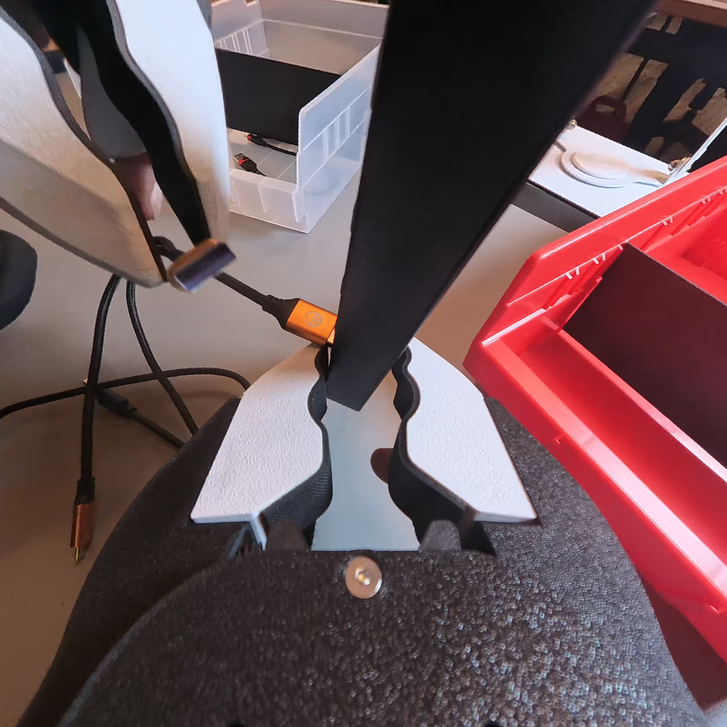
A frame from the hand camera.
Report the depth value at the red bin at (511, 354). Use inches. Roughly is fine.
7 inches
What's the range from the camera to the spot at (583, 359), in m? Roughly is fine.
0.22 metres
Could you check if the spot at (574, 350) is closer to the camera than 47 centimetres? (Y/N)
Y
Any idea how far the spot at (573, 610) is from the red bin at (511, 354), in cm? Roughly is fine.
14 centimetres
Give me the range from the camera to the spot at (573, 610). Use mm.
46 millimetres
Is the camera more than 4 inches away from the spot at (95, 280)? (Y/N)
Y
